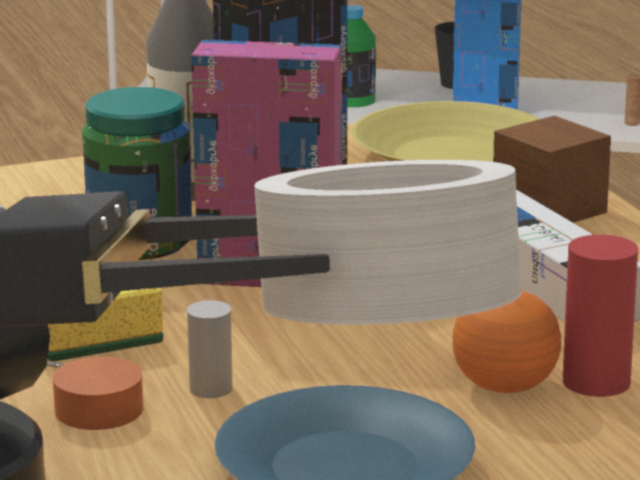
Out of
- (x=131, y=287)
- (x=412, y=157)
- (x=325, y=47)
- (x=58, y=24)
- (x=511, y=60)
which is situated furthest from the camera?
(x=58, y=24)

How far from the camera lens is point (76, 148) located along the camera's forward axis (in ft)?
11.797

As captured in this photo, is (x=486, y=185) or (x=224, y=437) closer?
(x=486, y=185)

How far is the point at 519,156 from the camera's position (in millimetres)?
1453

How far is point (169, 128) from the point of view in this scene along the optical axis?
54.04 inches

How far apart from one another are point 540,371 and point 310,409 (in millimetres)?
136

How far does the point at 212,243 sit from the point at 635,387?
304mm

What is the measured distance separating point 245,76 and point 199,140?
2.13 inches

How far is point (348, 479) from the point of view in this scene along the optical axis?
1.096 m

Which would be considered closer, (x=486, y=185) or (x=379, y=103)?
(x=486, y=185)

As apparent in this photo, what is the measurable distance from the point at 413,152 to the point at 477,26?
1.347 metres

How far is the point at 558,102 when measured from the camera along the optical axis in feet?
9.929

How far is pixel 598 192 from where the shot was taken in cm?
146.8

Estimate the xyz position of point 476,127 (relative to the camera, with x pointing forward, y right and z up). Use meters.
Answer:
(1.633, 0.125, 0.090)

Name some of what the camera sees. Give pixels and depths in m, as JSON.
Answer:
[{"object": "block", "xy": [558, 165], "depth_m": 1.434}, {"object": "jar", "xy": [140, 153], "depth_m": 1.365}]

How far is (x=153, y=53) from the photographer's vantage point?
147.6 cm

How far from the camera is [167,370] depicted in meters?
1.234

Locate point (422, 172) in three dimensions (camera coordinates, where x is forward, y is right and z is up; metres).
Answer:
(0.823, 0.041, 0.027)
